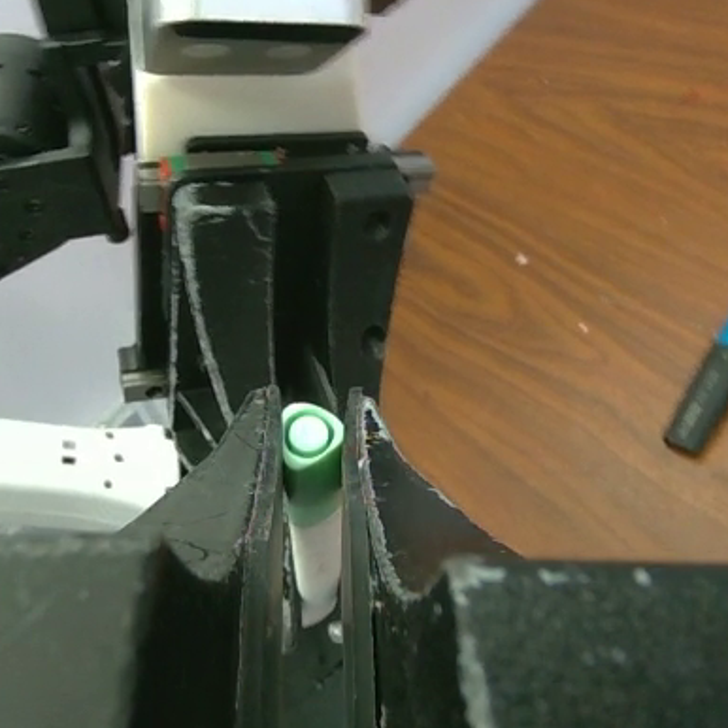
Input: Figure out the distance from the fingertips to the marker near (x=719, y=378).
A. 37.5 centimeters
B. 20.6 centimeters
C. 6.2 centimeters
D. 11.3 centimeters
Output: A
